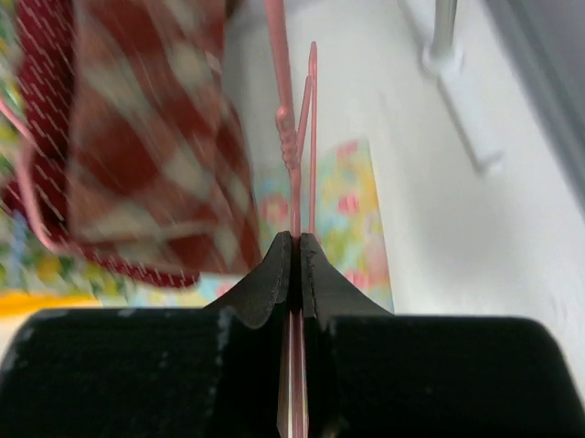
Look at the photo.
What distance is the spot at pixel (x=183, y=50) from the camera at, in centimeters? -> 34.8 centimeters
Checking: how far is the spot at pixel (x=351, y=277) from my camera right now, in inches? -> 19.6 inches
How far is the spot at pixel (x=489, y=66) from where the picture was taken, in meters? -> 0.520 meters
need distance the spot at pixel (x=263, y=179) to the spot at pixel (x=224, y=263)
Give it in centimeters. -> 21.8 centimeters
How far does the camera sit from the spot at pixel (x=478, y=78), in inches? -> 20.5 inches
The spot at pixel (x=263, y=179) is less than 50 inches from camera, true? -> Yes
